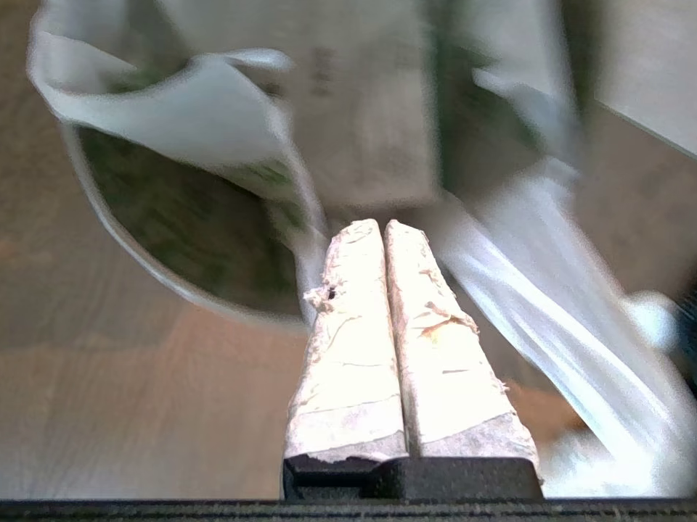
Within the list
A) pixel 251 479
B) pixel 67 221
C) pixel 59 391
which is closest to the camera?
pixel 67 221

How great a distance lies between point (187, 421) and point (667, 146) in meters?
0.72

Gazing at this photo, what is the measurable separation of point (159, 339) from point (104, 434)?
0.18 meters

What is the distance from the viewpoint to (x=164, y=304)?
1.790ft

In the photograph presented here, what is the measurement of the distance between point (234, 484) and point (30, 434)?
287 mm

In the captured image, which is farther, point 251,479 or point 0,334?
point 251,479

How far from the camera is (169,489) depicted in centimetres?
68.6

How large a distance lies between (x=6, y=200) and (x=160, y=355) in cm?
23.9

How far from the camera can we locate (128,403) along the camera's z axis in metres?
0.60

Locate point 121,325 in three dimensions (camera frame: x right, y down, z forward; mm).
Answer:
(-269, 77, 548)

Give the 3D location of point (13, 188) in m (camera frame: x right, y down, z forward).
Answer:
(-0.333, -0.072, 0.457)

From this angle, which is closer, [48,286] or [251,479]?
[48,286]

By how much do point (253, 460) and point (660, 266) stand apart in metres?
0.66

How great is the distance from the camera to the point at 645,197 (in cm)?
62.1

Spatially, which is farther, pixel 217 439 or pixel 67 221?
pixel 217 439

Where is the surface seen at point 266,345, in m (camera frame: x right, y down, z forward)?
(-0.106, 0.109, 0.600)

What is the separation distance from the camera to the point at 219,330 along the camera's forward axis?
0.58m

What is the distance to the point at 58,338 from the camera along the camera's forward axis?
53.9 centimetres

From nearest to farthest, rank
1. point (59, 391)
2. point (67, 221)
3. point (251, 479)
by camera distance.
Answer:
1. point (67, 221)
2. point (59, 391)
3. point (251, 479)

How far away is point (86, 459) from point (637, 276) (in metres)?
0.82

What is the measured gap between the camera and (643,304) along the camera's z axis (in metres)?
0.70

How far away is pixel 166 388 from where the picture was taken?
1.976 ft

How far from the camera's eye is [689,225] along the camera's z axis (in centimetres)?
66.1
